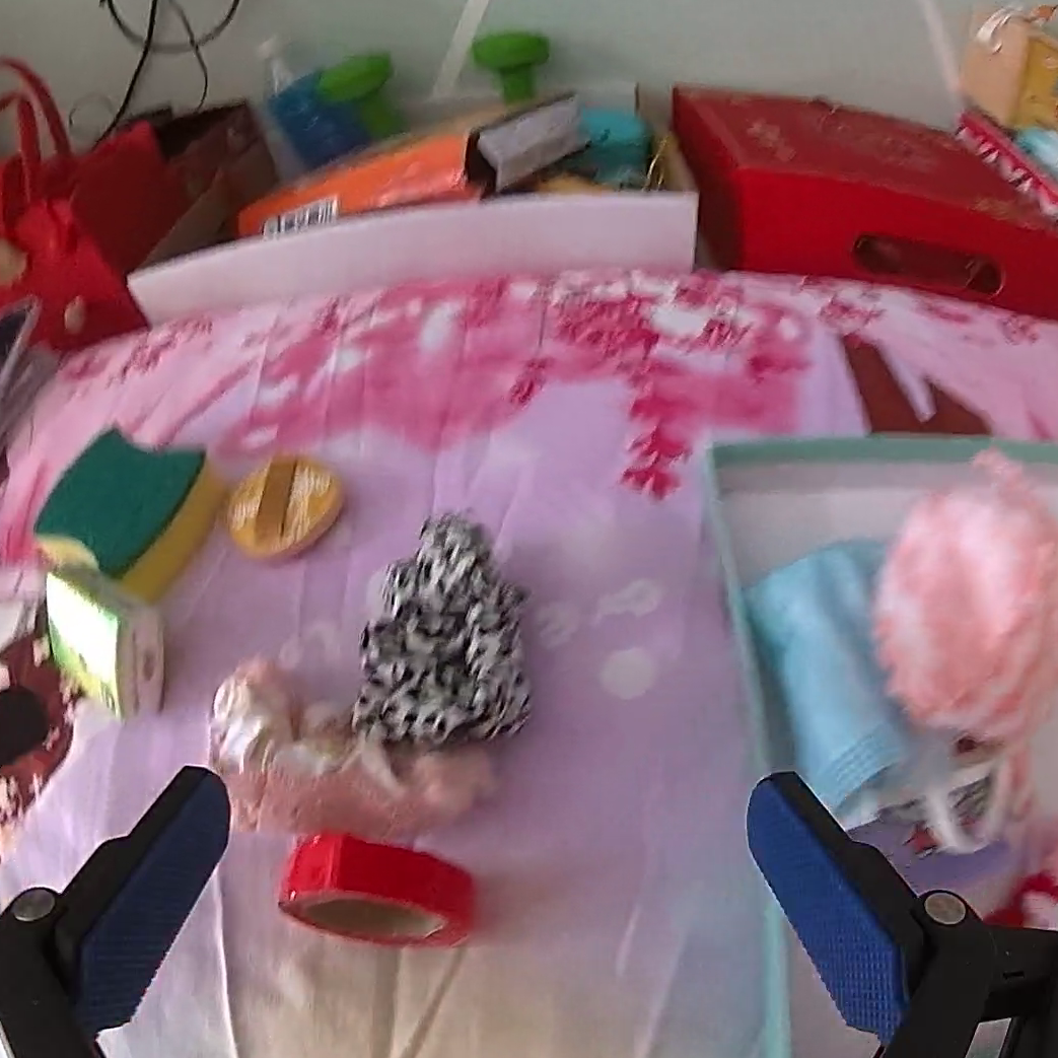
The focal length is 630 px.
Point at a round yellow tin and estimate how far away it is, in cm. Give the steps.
Location: (285, 504)
Endpoints: (241, 549), (326, 464)
Span in pixels = sqrt((326 - 241)^2 + (549 - 464)^2) = 120 px
True span ≈ 5.2 cm
Distance = focal length * true span / span in pixels = 630 * 5.2 / 120 = 27.3 cm
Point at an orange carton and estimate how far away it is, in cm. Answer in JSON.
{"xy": [371, 180], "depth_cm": 34.6}
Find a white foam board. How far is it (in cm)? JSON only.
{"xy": [422, 256], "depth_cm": 35.9}
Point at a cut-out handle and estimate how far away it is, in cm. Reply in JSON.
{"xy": [928, 265], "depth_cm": 34.1}
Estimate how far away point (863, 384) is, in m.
0.264
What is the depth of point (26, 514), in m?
0.308
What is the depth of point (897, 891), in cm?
6.5
